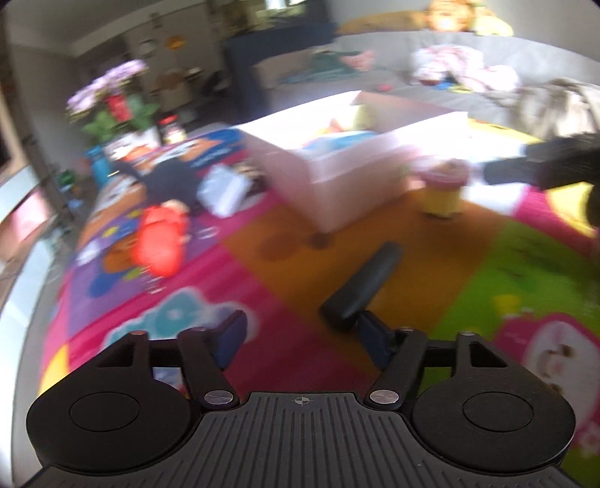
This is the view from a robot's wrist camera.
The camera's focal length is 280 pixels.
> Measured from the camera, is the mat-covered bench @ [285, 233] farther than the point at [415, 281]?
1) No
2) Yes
2
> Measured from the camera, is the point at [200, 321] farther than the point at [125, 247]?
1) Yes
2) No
2
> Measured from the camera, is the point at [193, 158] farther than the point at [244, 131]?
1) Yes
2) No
1
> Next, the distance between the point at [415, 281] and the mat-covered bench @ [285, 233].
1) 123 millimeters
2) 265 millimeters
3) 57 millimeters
1
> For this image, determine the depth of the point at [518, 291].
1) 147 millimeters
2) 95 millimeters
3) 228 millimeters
1
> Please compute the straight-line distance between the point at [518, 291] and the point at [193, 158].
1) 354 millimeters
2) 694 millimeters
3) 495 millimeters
3
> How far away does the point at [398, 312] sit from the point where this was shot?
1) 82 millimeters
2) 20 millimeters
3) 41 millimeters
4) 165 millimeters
4
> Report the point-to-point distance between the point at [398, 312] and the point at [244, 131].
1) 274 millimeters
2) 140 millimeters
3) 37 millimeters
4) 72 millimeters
1
